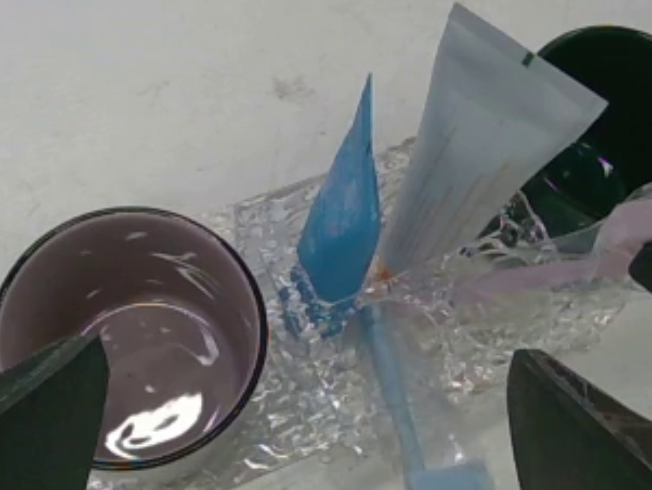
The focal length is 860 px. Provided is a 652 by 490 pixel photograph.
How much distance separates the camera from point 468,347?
380 mm

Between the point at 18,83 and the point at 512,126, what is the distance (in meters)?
0.26

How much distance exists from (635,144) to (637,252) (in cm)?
18.9

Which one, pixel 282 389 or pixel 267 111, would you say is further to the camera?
pixel 267 111

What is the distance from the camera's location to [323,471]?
356 mm

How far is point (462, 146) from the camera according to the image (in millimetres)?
265

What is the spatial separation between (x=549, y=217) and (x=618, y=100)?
0.09 meters

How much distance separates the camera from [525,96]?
237mm

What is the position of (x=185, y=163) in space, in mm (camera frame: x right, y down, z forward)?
(-65, -38, 399)

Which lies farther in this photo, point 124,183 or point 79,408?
point 124,183

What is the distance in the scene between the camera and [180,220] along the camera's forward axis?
0.29 metres

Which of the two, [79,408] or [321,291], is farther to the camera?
[321,291]

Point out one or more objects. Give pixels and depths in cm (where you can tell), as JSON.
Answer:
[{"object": "mauve cup", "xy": [131, 330], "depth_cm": 35.3}, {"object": "clear glittery tray", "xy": [284, 393]}, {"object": "white tube", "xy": [479, 144], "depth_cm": 26.0}, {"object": "dark green mug", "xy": [622, 129], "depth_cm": 38.7}, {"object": "blue tube", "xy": [343, 202], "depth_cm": 25.8}]

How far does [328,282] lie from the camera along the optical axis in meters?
0.28

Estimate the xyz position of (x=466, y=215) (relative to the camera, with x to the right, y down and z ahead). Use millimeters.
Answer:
(48, -10, 293)

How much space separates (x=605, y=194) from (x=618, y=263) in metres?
0.20

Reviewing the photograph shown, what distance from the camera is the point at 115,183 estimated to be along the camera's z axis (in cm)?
39.1

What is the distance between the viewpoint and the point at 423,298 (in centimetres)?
30.8
